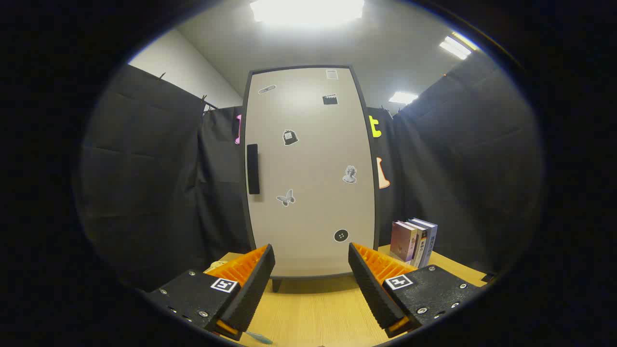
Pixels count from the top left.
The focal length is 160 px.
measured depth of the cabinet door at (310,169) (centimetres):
37.5
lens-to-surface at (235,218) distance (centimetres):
92.1
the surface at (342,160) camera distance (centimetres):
37.8
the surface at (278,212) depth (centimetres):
36.7
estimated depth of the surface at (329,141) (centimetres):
37.9
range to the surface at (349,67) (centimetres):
38.8
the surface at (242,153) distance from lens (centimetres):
36.7
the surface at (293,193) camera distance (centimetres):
37.1
